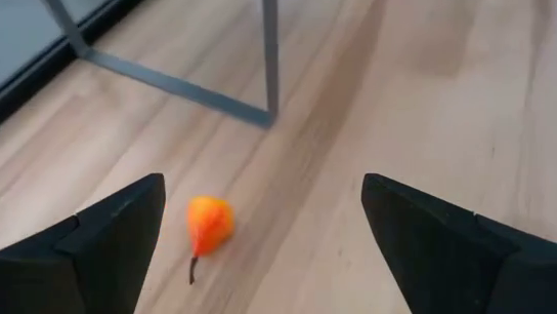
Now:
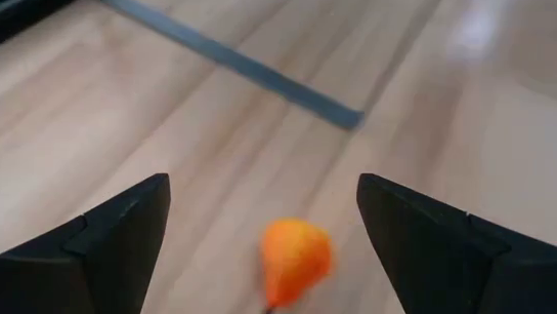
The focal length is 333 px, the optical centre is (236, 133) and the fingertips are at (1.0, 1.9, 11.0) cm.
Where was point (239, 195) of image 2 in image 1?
[183, 185]
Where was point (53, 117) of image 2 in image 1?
[60, 151]
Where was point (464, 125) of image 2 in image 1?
[359, 110]
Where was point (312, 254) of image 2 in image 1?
[217, 219]
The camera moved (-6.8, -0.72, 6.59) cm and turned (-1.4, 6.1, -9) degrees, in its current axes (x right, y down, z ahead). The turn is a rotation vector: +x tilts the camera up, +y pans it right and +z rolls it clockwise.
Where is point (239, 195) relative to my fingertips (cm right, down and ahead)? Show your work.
Match in image 1: (183, 185)
Lens distortion: small
Without the rotation = (183, 185) rotated by (1.4, -6.1, 9) degrees = (139, 166)
Parallax in x = 139 - 239 = -100 px
Pixels from centre = 139 - 236 = -97 px
Depth = (focal length * move right - pixels from centre * move ahead) / parallax = (333 * (-6.8) - (-97) * 6.59) / (-100) = (-2264.4 - (-639.23)) / (-100) = -1625.17 / (-100) = 16.3 cm
Right of the camera = (x - centre x) * depth / focal length = (239 - 236) * 16.3 / 333 = 0.1 cm
Down from the camera = (y - centre y) * depth / focal length = (195 - 133) * 16.3 / 333 = 3.0 cm
Offset = (right, down, depth) - fingertips = (0.1, 3.0, 16.3) - (1.0, 1.9, 11.0) = (-0.9, 1.1, 5.3) cm
If I closed now, would that point be between the fingertips? no
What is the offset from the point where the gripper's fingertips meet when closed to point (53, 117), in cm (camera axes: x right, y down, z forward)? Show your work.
Match in image 1: (60, 151)
Lens distortion: small
Without the rotation = (60, 151) rotated by (1.4, -6.1, 9) degrees = (12, 111)
Parallax in x = 12 - 53 = -41 px
Pixels from centre = 12 - 236 = -224 px
Depth = (focal length * move right - pixels from centre * move ahead) / parallax = (333 * (-6.8) - (-224) * 6.59) / (-41) = (-2264.4 - (-1476.16)) / (-41) = -788.24 / (-41) = 19.2 cm
Right of the camera = (x - centre x) * depth / focal length = (53 - 236) * 19.2 / 333 = -10.6 cm
Down from the camera = (y - centre y) * depth / focal length = (117 - 133) * 19.2 / 333 = -0.9 cm
Offset = (right, down, depth) - fingertips = (-10.6, -0.9, 19.2) - (1.0, 1.9, 11.0) = (-11.6, -2.8, 8.2) cm
If I closed now, would that point be between the fingertips? no
